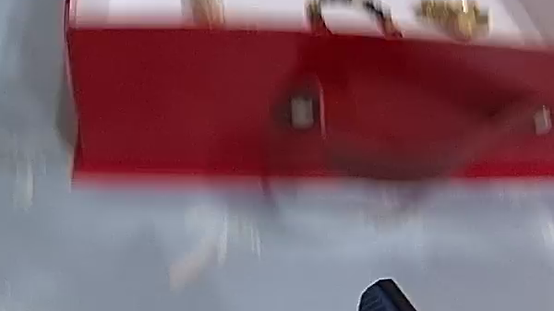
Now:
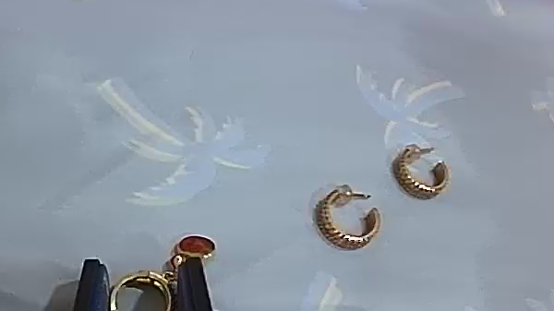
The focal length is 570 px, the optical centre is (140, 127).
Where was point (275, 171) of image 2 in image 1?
out of view
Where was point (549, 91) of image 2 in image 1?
out of view
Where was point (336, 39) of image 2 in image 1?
hidden
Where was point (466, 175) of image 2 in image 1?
out of view
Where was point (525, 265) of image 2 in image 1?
out of view
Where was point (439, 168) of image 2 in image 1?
out of view
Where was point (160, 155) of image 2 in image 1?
out of view
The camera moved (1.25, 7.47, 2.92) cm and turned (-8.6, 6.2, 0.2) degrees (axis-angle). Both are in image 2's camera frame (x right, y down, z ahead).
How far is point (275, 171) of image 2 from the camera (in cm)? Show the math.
In image 1: out of view, so can't triangulate
Depth by eye ≈ 15.8 cm
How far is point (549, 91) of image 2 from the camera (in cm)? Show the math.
In image 1: out of view, so can't triangulate
Depth by eye ≈ 19.9 cm
